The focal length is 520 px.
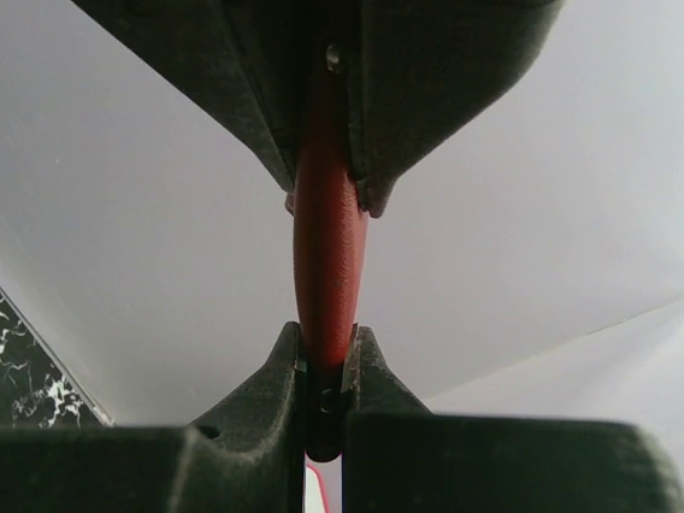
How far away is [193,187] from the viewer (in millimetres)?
627

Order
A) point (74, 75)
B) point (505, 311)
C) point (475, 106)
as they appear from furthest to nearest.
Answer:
1. point (505, 311)
2. point (74, 75)
3. point (475, 106)

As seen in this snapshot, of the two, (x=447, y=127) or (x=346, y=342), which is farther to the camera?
(x=346, y=342)

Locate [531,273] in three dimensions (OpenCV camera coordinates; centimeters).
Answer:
(28.1, 2.6, 76.3)

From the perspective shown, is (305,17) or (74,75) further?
(74,75)

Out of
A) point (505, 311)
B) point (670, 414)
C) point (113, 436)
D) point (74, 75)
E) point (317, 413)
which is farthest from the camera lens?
point (505, 311)

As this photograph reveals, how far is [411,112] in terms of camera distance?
0.249 feet

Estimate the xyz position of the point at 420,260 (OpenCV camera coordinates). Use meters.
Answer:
(0.110, 0.006, 0.724)

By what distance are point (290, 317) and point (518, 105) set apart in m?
0.41

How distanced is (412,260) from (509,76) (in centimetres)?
66.3

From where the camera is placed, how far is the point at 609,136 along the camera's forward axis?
68.5 centimetres

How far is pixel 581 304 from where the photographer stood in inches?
31.68

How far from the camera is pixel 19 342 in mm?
616

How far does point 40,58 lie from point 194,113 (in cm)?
15.8

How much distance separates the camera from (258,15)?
2.81 inches

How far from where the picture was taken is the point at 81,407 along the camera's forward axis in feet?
2.24

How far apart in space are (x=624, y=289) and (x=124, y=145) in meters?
0.74

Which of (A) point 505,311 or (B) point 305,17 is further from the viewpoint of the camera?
(A) point 505,311

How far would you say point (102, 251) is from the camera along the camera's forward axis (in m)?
0.64

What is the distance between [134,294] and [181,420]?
0.22 metres

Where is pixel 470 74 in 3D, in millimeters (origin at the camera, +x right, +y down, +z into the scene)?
(16, -23, 65)

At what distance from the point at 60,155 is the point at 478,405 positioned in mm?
655

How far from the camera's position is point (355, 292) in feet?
0.37
